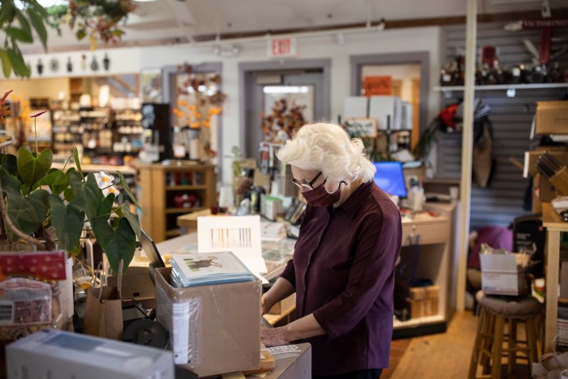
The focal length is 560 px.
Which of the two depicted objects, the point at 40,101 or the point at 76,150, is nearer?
the point at 76,150

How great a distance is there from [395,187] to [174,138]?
4313 mm

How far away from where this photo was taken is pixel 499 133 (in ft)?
21.4

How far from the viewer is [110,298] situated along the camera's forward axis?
5.19 feet

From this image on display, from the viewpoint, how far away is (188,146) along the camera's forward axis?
27.2 ft

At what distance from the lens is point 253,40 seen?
26.0 feet

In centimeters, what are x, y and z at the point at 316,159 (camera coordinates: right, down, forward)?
(12, -11, 211)

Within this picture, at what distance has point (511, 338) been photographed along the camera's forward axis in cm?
376

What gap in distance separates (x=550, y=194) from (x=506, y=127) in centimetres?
281

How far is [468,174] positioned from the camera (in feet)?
17.9

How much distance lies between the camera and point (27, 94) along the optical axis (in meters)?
14.0

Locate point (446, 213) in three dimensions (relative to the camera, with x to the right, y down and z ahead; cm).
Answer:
(147, 22, 509)

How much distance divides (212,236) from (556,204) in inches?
79.5

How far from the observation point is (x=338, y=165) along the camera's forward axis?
2.12 m

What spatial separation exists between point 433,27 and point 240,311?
6.26m

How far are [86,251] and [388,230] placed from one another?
151 cm

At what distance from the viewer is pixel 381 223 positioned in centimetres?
206

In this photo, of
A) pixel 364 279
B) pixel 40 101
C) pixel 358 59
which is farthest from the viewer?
pixel 40 101

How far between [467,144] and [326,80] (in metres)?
2.70

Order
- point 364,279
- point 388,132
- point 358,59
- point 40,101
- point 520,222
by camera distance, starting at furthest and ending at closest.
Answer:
point 40,101 > point 358,59 > point 388,132 > point 520,222 > point 364,279

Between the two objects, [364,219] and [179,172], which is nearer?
[364,219]

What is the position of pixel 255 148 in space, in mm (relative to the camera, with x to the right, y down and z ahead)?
(-432, -612, 8498)
